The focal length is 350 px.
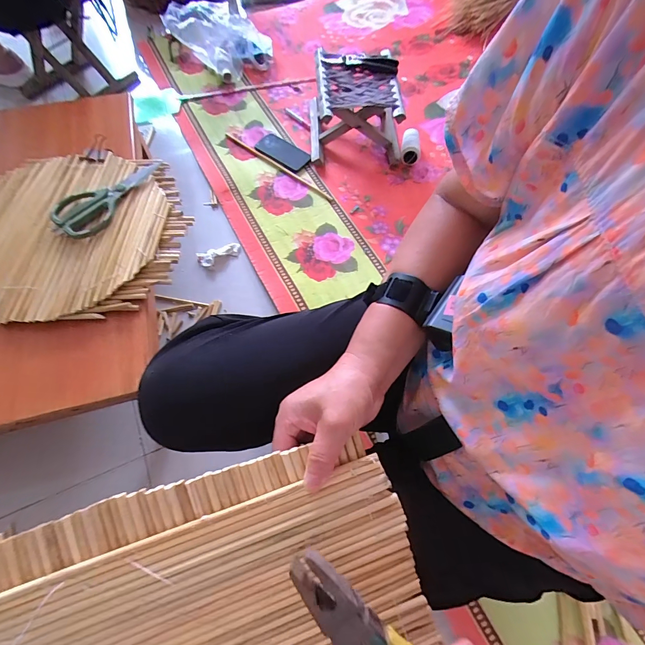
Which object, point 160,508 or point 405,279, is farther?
point 405,279

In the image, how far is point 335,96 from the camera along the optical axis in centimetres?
85.4

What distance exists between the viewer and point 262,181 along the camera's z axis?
940 millimetres

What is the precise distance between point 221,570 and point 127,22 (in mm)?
1835

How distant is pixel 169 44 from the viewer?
1.08 m

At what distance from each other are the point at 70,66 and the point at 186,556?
1.45m

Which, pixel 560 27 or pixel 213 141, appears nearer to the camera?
pixel 560 27

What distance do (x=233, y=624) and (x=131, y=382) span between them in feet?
1.11

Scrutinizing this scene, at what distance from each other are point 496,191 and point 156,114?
113.9 centimetres

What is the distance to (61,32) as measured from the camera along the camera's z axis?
3.116ft

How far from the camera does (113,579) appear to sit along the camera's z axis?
25.2 centimetres

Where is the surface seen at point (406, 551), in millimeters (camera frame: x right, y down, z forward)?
(69, 187, 283)

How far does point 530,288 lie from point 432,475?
0.696 feet

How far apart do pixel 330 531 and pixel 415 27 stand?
156.6 cm

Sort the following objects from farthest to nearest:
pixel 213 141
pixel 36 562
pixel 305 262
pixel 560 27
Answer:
pixel 213 141
pixel 305 262
pixel 36 562
pixel 560 27

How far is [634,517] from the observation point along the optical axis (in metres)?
0.19

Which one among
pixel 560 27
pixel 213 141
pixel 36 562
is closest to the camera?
pixel 560 27

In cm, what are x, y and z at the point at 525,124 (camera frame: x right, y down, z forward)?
(12.9, -12.5, 21.9)

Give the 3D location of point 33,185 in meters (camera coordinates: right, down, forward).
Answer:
(-0.508, -0.240, 0.606)

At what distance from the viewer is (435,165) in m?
1.00

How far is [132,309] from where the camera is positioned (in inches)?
21.30

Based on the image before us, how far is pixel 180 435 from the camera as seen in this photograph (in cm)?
30.9

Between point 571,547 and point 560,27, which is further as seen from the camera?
point 571,547
